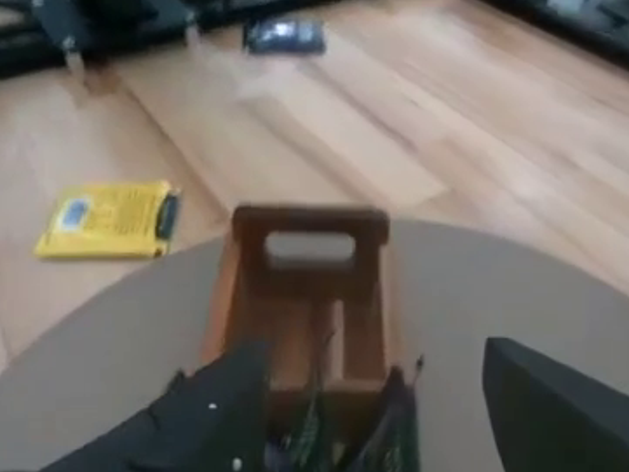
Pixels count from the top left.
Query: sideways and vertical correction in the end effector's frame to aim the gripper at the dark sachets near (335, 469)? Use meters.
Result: left 0.008 / down 0.083
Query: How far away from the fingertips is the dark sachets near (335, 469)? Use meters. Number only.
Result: 0.107
